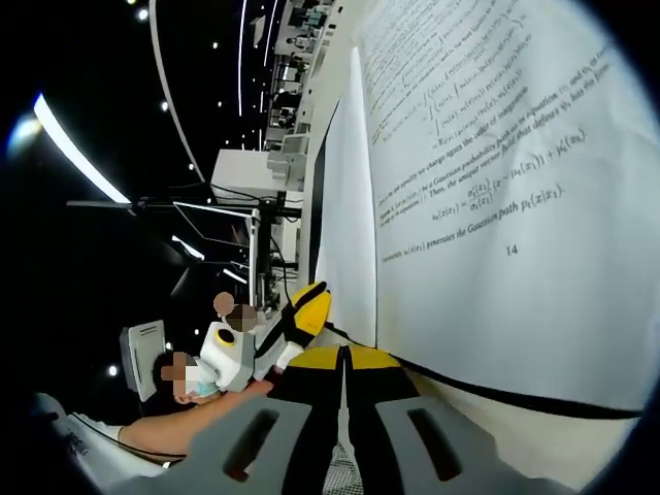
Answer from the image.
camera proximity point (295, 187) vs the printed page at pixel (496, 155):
The printed page at pixel (496, 155)
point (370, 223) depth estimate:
125 millimetres
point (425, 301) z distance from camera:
73 millimetres
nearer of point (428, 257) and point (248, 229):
Point (428, 257)
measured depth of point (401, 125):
90 millimetres
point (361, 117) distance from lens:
145 millimetres
